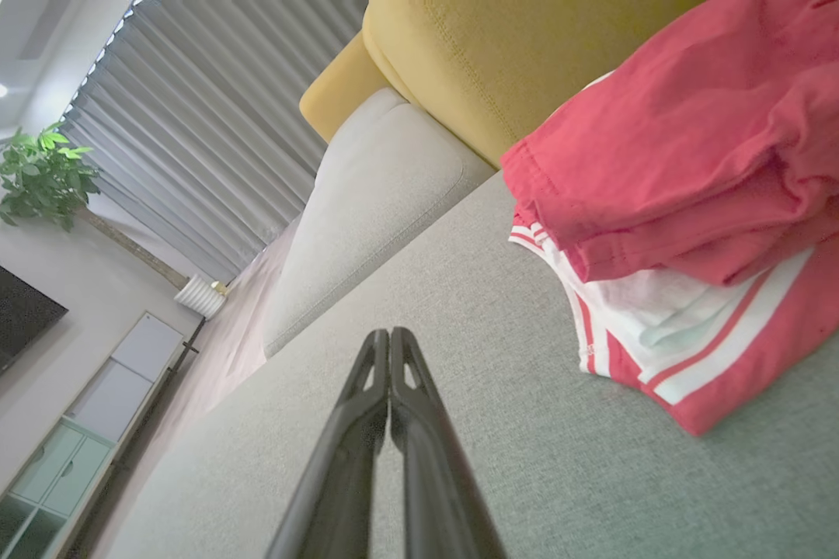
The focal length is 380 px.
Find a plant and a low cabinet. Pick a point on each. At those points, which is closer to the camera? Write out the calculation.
Plant: pixel (43, 171), depth ≈ 276.4 cm
Low cabinet: pixel (83, 434), depth ≈ 203.4 cm
Depths: 203.4 < 276.4
Answer: low cabinet
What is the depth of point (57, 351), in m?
2.498
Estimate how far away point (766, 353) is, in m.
0.137
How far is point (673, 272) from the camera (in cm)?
17.7
